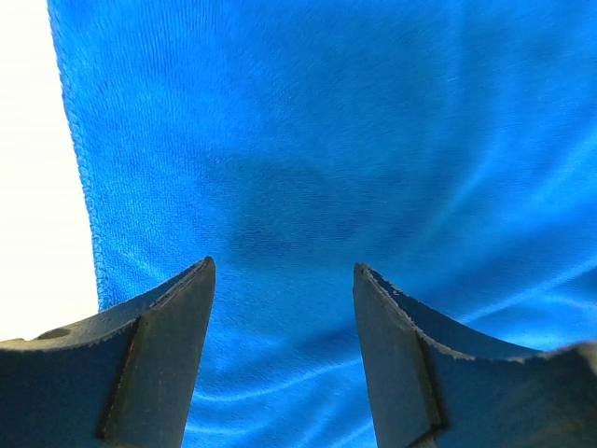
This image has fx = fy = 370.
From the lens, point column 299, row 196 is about 16.0 cm away.
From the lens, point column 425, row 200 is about 16.5 cm away.
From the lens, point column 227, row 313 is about 18.4 cm away.
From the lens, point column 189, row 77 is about 13.4 cm away.
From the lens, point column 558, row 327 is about 20.4 cm away.
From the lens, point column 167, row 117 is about 14.0 cm away.
